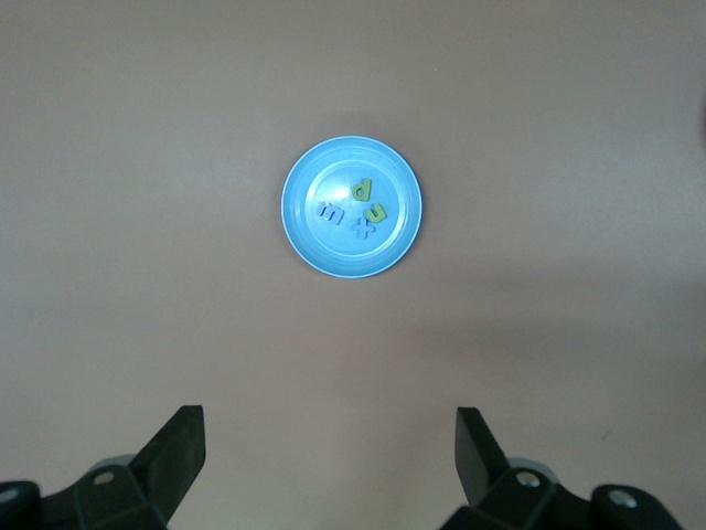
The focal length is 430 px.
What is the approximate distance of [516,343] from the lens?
0.637m

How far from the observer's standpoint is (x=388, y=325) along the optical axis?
0.644 m

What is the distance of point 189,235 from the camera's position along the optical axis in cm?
64.5

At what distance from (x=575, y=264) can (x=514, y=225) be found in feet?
0.346

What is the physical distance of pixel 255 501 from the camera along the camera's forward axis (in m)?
0.693

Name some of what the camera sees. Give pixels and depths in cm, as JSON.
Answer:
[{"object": "blue plate", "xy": [331, 248], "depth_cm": 62.9}]

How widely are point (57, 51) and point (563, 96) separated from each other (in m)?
0.730

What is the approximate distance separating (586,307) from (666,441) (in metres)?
0.244

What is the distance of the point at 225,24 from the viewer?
604 millimetres

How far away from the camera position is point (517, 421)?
651 mm

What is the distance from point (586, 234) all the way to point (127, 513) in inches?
25.81

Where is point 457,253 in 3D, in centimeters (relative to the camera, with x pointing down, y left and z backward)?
(-2.4, -14.7, -62.6)

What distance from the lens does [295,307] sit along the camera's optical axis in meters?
0.649

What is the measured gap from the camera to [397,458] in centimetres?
66.9

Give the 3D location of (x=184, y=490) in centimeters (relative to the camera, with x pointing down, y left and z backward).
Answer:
(6.9, 5.4, -13.3)

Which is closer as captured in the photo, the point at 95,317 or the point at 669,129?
the point at 669,129
